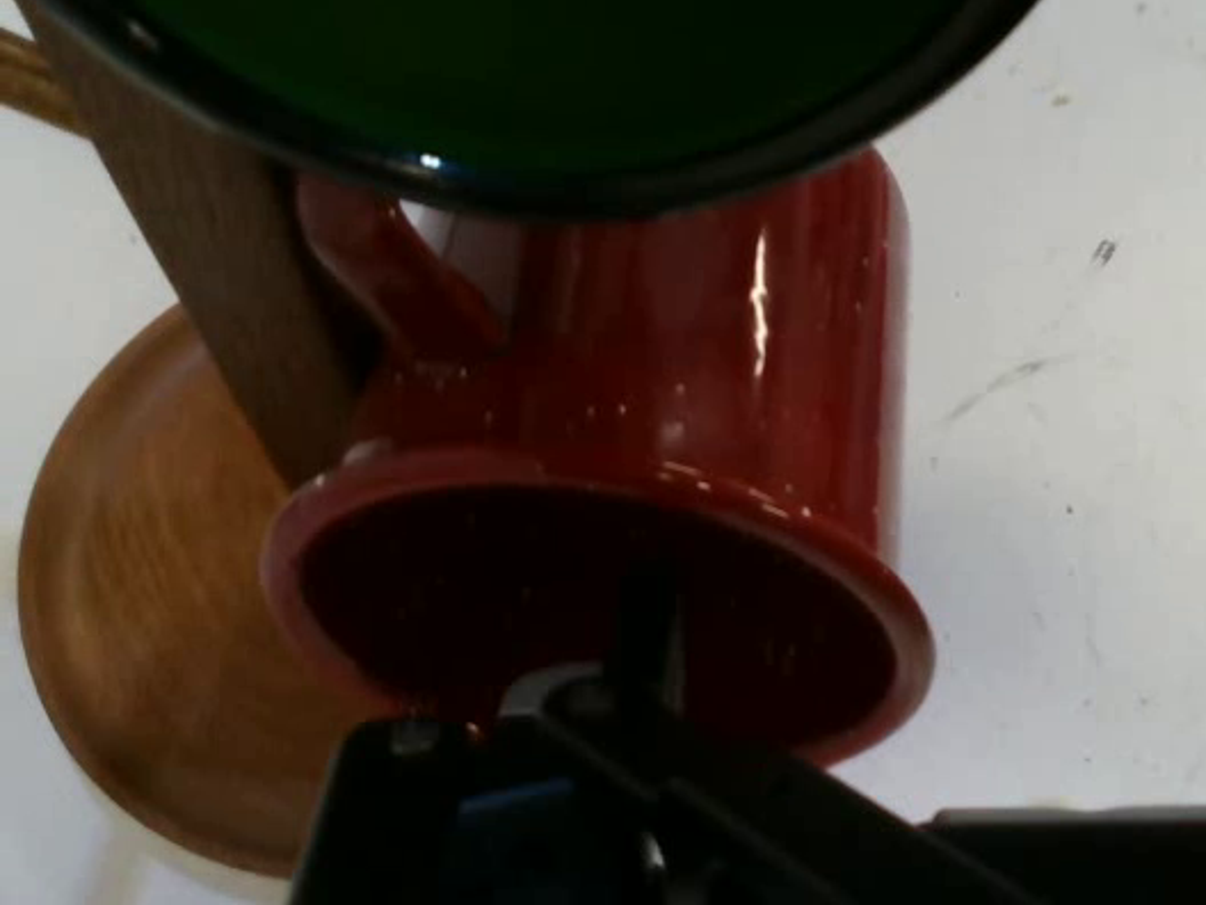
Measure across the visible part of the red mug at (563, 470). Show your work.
True span ≈ 8.6 cm
Edges: (311, 483), (897, 454)
Span in the image = √((897 - 311)² + (483 - 454)²) = 587 px
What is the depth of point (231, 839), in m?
0.267
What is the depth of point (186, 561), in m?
0.293
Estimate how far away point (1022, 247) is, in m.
0.353
